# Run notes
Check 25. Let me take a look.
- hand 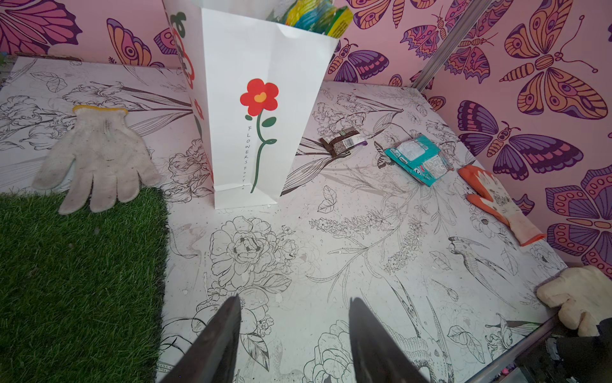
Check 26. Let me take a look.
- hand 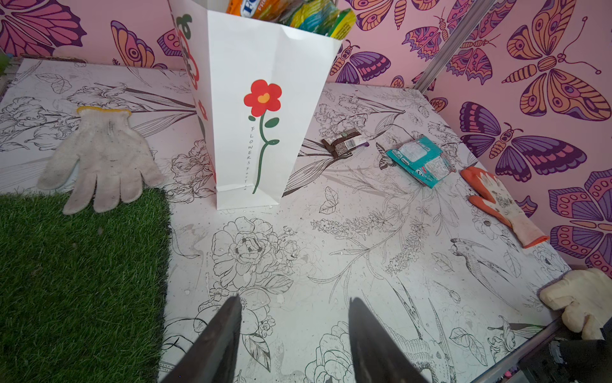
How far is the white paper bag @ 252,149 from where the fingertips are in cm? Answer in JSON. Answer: {"value_cm": 21}
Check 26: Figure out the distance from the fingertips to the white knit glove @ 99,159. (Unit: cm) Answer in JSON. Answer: {"value_cm": 41}
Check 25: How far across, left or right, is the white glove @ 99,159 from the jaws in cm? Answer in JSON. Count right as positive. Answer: {"right_cm": -30}
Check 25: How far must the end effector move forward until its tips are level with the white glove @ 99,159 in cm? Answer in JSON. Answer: {"value_cm": 27}
